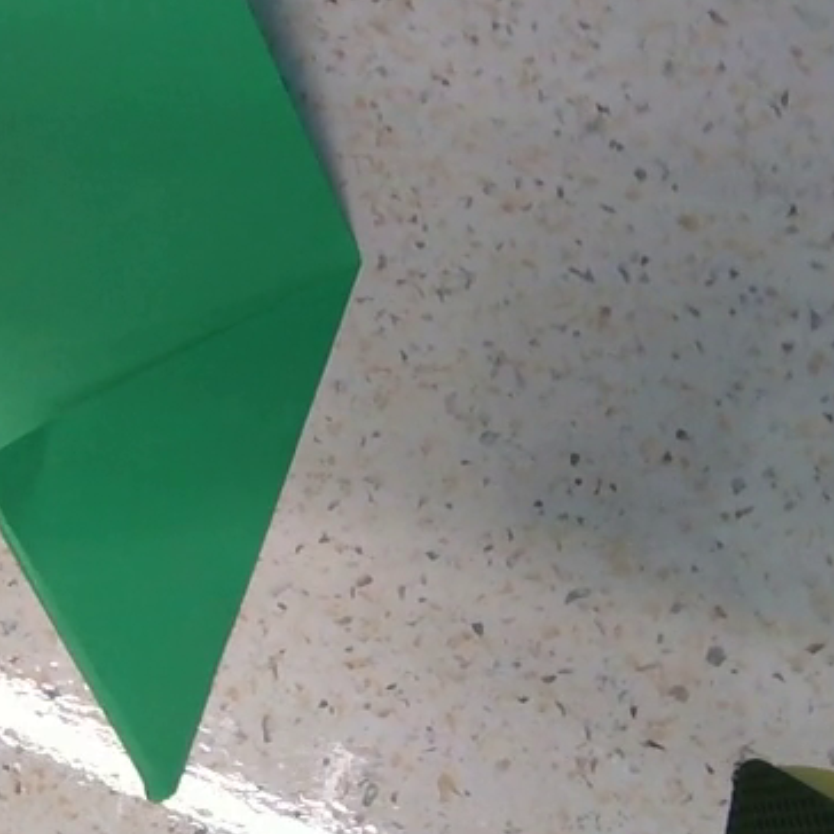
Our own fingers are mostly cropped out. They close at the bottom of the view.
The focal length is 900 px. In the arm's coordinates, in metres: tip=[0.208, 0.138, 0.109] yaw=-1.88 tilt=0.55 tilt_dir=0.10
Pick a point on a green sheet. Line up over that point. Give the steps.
Green sheet: pixel (42, 115)
Where the gripper would land: (441, 658)
Gap right in the picture ≈ -0.075 m
Gap up in the picture ≈ 0.113 m
Picture right, in the arm's axes = (cos(yaw), sin(yaw)) = (cos(-1.88), sin(-1.88)) = (-0.304, -0.953)
Picture up, in the arm's axes = (-sin(yaw), cos(yaw)) = (0.953, -0.304)
Move = gap right × picture right + gap up × picture up = -0.075 × (-0.304, -0.953) + 0.113 × (0.953, -0.304) = (0.130, 0.037) m
New position = tip + move = (0.208, 0.138) + (0.130, 0.037) = (0.338, 0.175) m
Length of the move = √(0.130² + 0.037²) = 0.135 m
Lined up before moving (within 0.02 m)? 0.135 ≥ 0.02, so no
